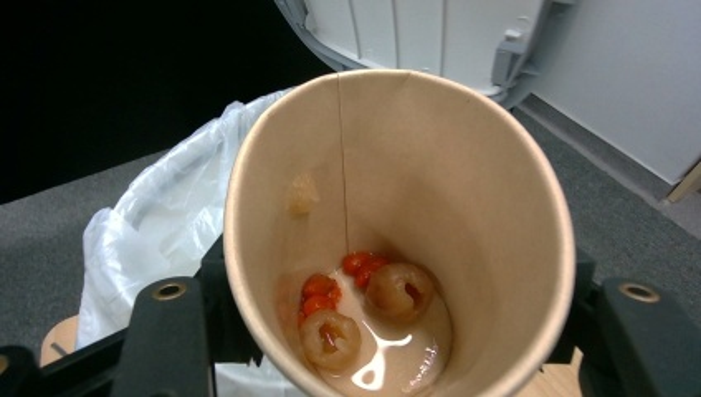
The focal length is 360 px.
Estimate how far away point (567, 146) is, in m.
1.524
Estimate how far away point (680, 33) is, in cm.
110.0
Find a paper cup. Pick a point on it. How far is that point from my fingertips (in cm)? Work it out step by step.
Where the fingertips would meet: pixel (377, 225), depth ≈ 11.2 cm
Paper cup: pixel (391, 166), depth ≈ 12.2 cm
Forward = object depth - fingertip depth = 12.2 - 11.2 = 1.0 cm
Right of the fingertips ≈ 0.5 cm
Down from the fingertips ≈ -1.9 cm
Distance = √(forward² + right² + down²) = √(1.0² + 0.5² + (-1.9)²) = 2.2 cm
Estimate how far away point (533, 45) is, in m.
0.170
